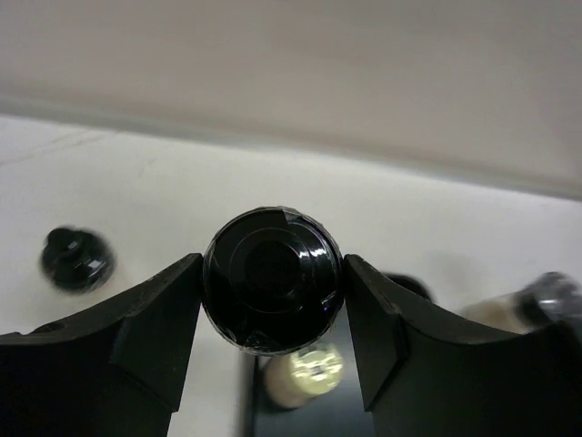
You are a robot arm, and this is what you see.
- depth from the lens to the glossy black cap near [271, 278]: 129mm.
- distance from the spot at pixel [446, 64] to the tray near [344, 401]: 426mm.
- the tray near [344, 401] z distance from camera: 404mm.
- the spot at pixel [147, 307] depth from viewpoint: 93mm.
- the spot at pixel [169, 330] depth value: 109mm.
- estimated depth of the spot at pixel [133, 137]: 521mm.
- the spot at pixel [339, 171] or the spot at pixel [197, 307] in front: The spot at pixel [197, 307].
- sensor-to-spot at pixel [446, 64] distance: 439mm.
